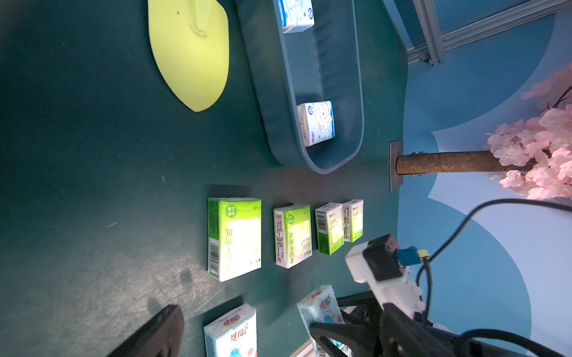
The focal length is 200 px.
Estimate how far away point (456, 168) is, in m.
0.558
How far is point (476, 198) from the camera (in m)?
0.626
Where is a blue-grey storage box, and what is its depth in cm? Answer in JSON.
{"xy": [356, 77], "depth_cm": 28.1}
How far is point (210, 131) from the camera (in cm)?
20.1
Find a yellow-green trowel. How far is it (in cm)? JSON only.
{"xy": [191, 53], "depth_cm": 17.8}
